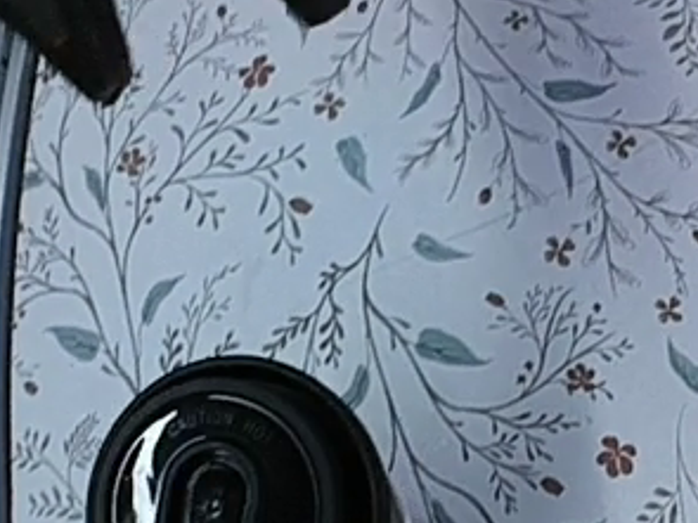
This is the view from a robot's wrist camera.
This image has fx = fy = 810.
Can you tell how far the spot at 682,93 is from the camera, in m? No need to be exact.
Approx. 0.36 meters
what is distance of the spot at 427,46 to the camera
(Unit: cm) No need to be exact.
Approx. 40 centimeters
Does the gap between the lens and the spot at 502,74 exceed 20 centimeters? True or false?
True
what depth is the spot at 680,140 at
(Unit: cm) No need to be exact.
Approx. 35 centimeters
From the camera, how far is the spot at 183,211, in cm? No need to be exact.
Approx. 39 centimeters
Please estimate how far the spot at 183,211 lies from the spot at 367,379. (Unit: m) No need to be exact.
Approx. 0.12 meters
